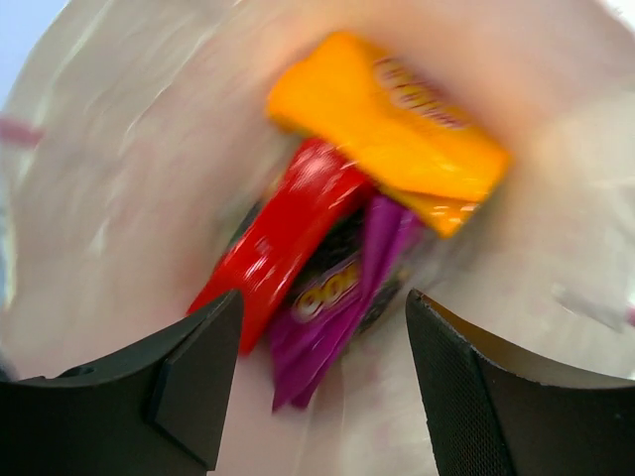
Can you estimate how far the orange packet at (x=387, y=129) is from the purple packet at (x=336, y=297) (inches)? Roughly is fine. 4 in
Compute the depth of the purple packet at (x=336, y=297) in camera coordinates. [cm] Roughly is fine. 25 cm
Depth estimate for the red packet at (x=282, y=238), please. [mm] 230 mm
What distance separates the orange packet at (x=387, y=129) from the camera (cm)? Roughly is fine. 21 cm
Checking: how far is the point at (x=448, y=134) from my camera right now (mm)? 215 mm
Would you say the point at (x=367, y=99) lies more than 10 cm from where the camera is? yes
